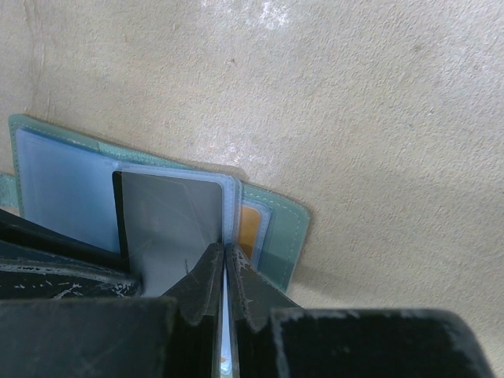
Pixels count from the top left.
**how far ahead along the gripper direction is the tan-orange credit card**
1.0 cm

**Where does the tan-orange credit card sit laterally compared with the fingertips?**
1.0 cm right

